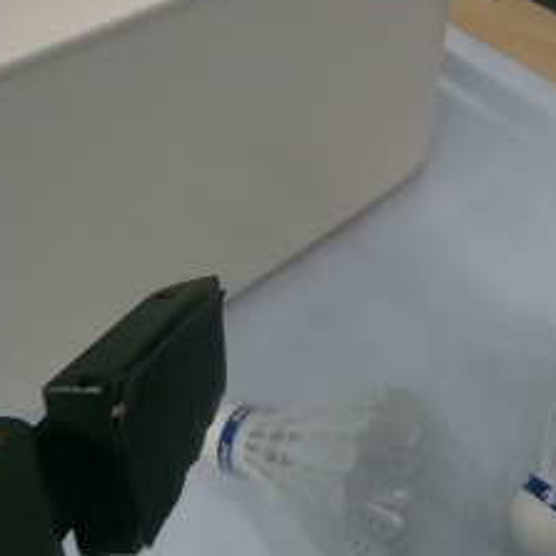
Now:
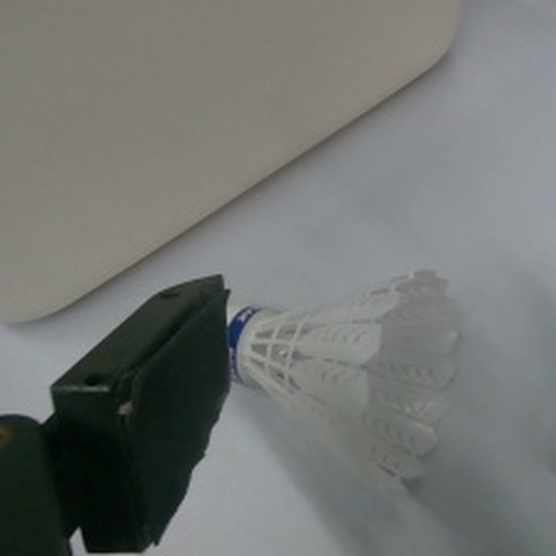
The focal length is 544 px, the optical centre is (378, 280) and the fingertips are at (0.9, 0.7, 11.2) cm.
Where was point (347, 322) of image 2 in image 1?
[329, 436]
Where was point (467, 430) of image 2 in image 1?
[428, 517]
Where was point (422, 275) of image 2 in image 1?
[392, 394]
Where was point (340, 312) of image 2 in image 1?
[322, 425]
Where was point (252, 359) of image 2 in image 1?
[245, 456]
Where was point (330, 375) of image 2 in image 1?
[311, 478]
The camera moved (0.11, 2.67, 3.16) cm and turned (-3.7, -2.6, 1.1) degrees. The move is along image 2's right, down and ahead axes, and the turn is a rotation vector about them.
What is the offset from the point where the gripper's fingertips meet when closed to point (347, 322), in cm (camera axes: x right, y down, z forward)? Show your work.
In image 1: (329, 436)
Lens distortion: small
Without the rotation = (329, 436) rotated by (3.7, 2.6, -1.1) degrees = (357, 399)
Parallax in y = 399 − 322 = 77 px
Pixels from centre = 399 − 280 = 119 px
Depth = (focal length × move down − pixels from centre × move ahead) / parallax = (544 × 2.67 − 119 × 3.16) / 77 = (1452.48 − 376.04) / 77 = 1076.44 / 77 = 14.0 cm
Right of the camera = (x − centre x) × depth / focal length = (347 − 378) × 14.0 / 544 = -0.8 cm
Down from the camera = (y − centre y) × depth / focal length = (322 − 280) × 14.0 / 544 = 1.1 cm
From the fingertips = (right, down, depth) − fingertips = (-0.8, 1.1, 14.0) − (0.9, 0.7, 11.2) = (-1.7, 0.4, 2.8) cm
Between the fingers? no
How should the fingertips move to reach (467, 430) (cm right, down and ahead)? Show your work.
In image 1: (428, 517)
Lens distortion: small
Without the rotation = (428, 517) rotated by (3.7, 2.6, -1.1) degrees = (456, 476)
Parallax in y = 476 − 430 = 46 px
Pixels from centre = 476 − 280 = 196 px
Depth = (focal length × move down − pixels from centre × move ahead) / parallax = (544 × 2.67 − 196 × 3.16) / 46 = (1452.48 − 619.36) / 46 = 833.12 / 46 = 18.1 cm
Right of the camera = (x − centre x) × depth / focal length = (467 − 378) × 18.1 / 544 = 3.0 cm
Down from the camera = (y − centre y) × depth / focal length = (430 − 280) × 18.1 / 544 = 5.0 cm
From the fingertips = (right, down, depth) − fingertips = (3.0, 5.0, 18.1) − (0.9, 0.7, 11.2) = (2.1, 4.3, 6.9) cm
Between the fingers? no
